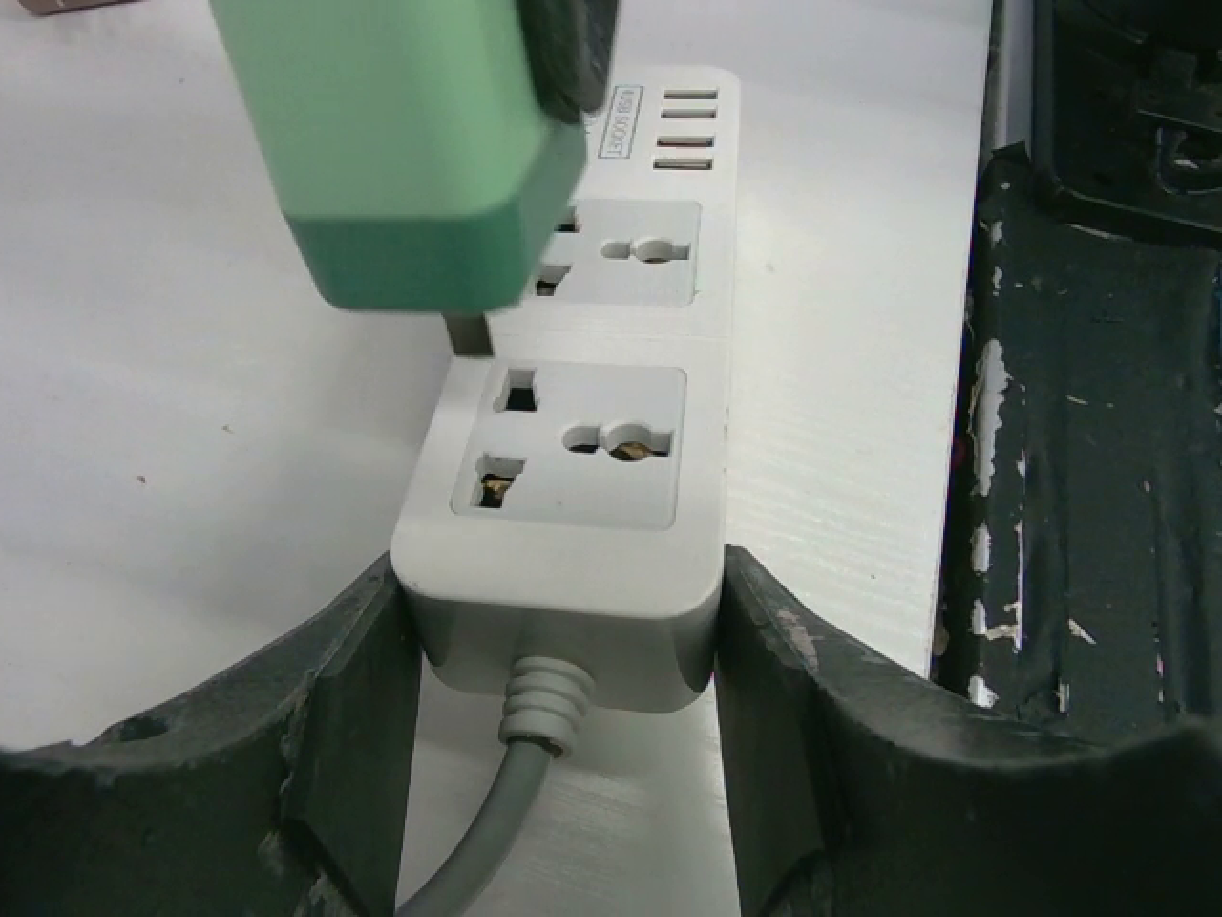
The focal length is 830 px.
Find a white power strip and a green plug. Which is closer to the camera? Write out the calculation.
White power strip: pixel (554, 553), depth: about 11.6 cm
Green plug: pixel (424, 167), depth: about 7.8 cm
Compare the depths: 7.8 < 11.6
Closer to the camera: green plug
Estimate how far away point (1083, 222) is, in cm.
23.3
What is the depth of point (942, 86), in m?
0.266
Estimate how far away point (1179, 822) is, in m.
0.039
